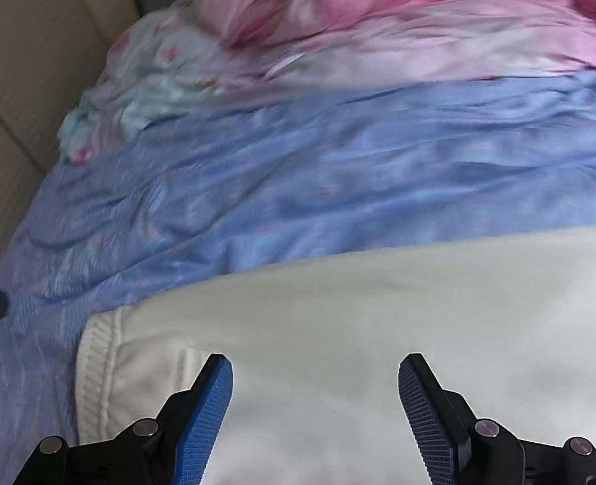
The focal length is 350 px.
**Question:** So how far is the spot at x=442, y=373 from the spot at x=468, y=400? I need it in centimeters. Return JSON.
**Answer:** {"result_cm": 2.8}

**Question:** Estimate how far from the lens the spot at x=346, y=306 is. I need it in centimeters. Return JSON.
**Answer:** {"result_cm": 25.9}

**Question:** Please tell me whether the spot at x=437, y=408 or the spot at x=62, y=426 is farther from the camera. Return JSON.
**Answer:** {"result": "spot at x=62, y=426"}

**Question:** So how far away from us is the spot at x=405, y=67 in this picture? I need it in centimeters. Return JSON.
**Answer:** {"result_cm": 39.0}

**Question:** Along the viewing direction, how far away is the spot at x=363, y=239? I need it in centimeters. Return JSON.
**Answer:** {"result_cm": 31.2}

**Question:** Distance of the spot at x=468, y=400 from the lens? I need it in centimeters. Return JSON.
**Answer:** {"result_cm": 20.0}

